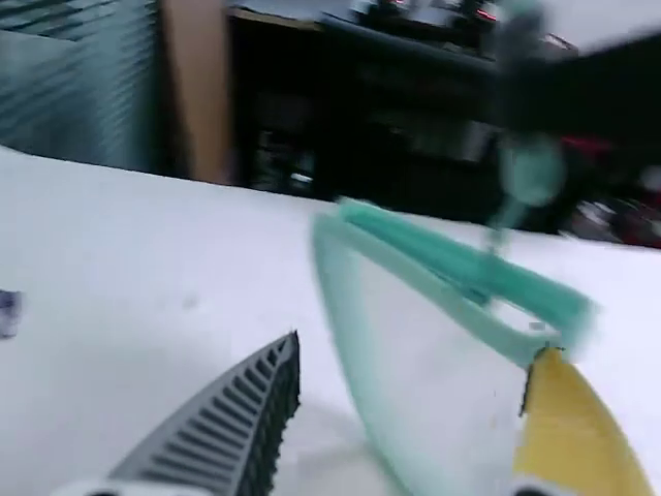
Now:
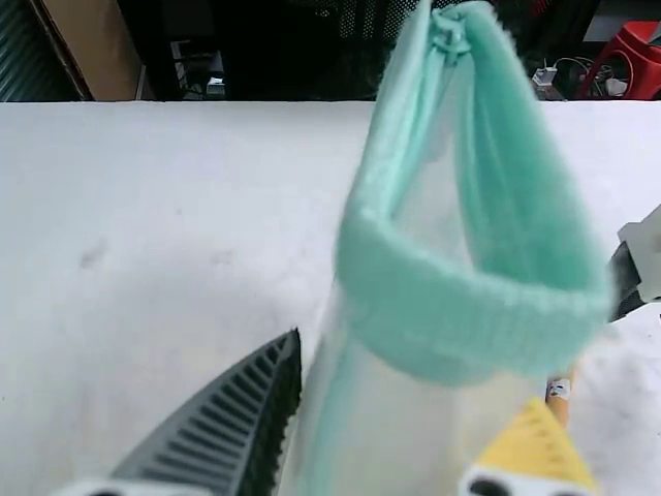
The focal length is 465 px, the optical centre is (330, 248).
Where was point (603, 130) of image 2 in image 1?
[631, 276]
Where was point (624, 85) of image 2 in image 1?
out of view
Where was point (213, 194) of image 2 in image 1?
[289, 275]
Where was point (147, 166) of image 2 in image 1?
[241, 245]
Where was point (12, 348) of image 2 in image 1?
[123, 367]
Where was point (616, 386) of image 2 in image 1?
out of view
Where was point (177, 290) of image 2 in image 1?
[251, 346]
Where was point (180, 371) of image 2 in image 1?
hidden
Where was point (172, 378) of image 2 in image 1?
hidden
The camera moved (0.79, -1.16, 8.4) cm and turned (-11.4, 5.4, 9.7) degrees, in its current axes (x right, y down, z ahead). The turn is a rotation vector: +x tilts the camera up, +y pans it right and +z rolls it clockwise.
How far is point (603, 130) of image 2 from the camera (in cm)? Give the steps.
In image 1: (631, 276)
Lens distortion: small
With the camera's turn undone = (631, 276) rotated by (11.4, -5.4, -9.7) degrees = (570, 138)
Disparity in x = 570 - 603 = -33 px
Pixels from centre = 570 - 330 = 240 px
Depth = (focal length * move right - pixels from centre * move ahead) / disparity = (465 * 0.79 - 240 * 8.4) / (-33) = (367.35 - 2016) / (-33) = -1648.65 / (-33) = 50.0 cm
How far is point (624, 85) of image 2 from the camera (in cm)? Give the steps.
In image 1: out of view, so can't triangulate
Estimated depth: about 151.1 cm
